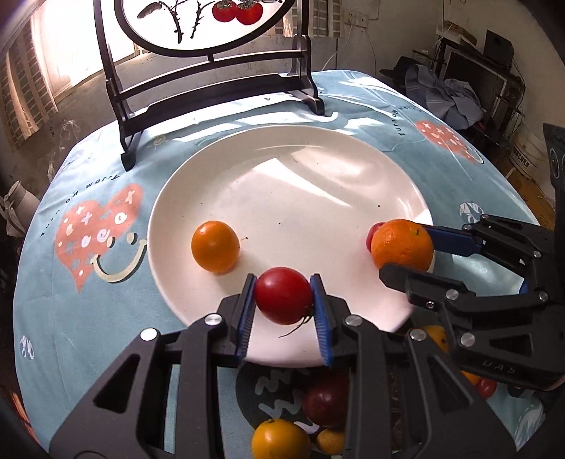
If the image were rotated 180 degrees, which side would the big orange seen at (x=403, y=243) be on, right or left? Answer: left
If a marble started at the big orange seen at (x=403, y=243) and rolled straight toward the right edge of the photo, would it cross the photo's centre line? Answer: no
